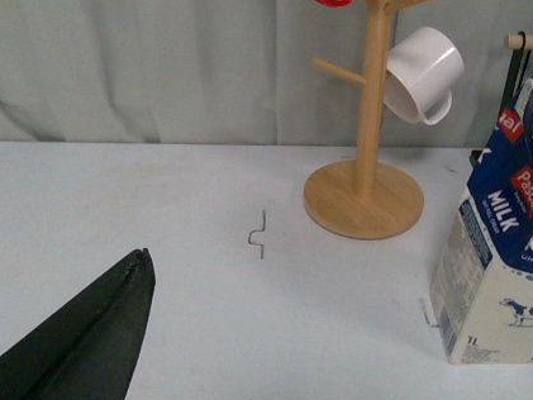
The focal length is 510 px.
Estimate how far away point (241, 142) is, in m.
0.622
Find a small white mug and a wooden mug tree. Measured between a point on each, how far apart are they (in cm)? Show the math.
Small white mug: pixel (424, 65), depth ≈ 45.5 cm
Wooden mug tree: pixel (362, 198), depth ≈ 51.6 cm
Gap in the image plane ≈ 13.5 cm
Depth gap = 51.6 - 45.5 = 6.1 cm
Straight-line distance = √(gap in the image plane² + depth gap²) = √(13.5² + 6.1²) = 14.8 cm
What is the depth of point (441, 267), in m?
0.402
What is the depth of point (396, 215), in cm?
49.5
